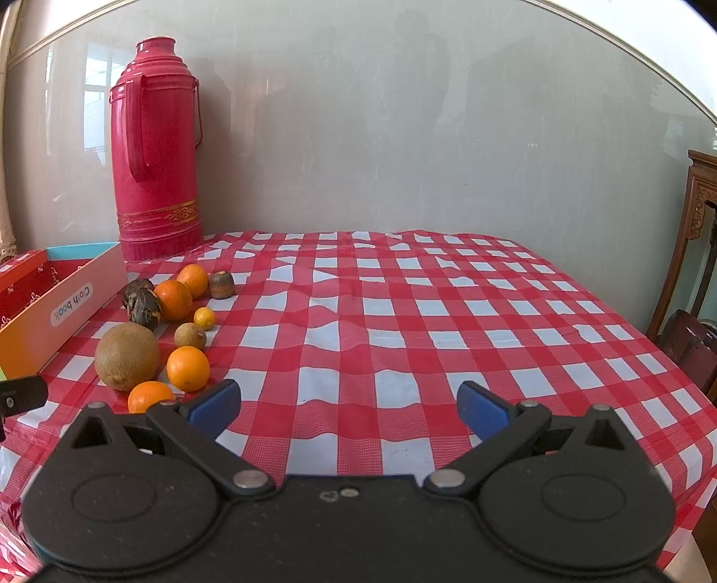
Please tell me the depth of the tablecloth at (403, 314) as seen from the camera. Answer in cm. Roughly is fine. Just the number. 32
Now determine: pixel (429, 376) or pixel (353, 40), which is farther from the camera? pixel (353, 40)
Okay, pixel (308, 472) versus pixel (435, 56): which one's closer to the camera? pixel (308, 472)
